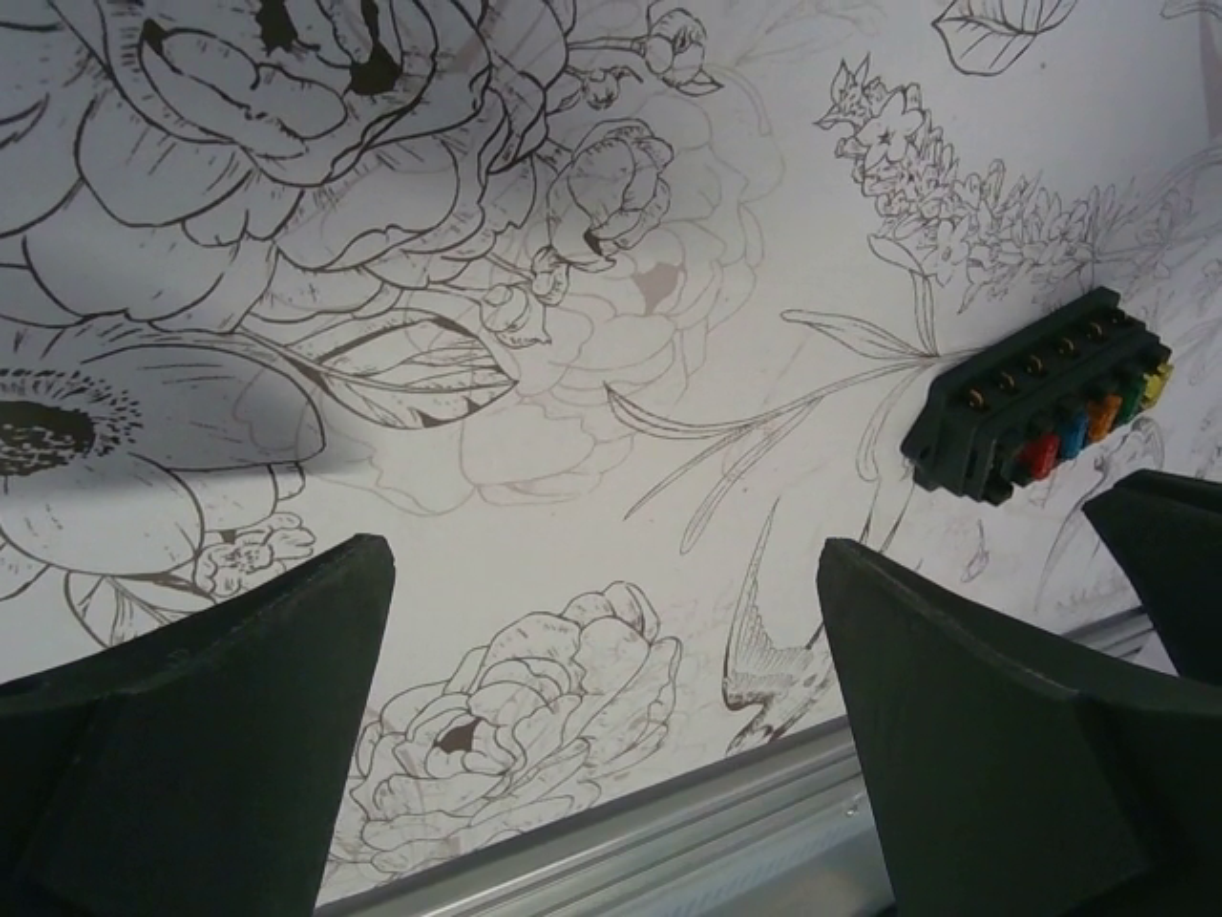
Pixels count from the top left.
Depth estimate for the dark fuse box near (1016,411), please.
25.7 cm
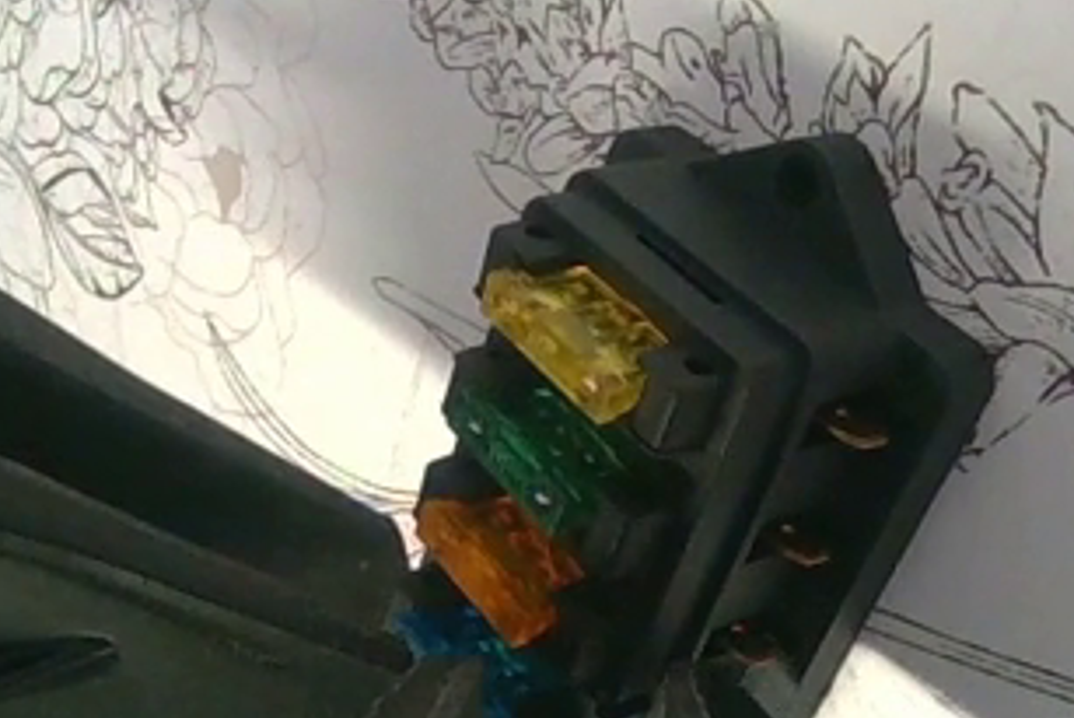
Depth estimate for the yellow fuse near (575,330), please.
13.1 cm
